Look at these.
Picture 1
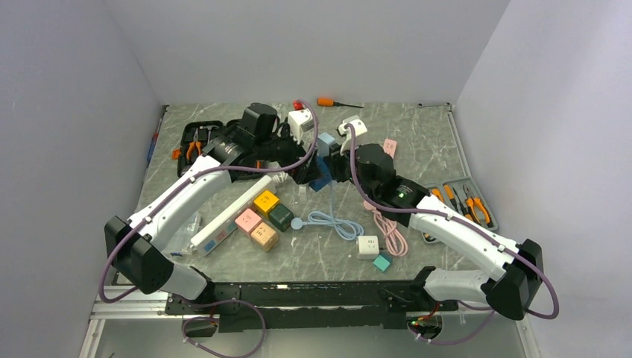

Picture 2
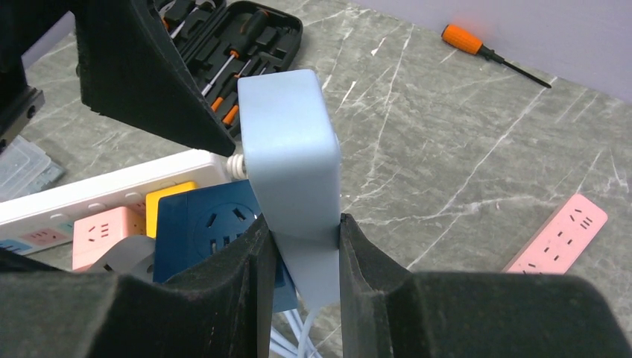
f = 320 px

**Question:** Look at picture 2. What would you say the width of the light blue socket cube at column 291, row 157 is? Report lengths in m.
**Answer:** 0.026 m.

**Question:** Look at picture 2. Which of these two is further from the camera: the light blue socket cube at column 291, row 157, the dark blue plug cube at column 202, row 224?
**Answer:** The dark blue plug cube.

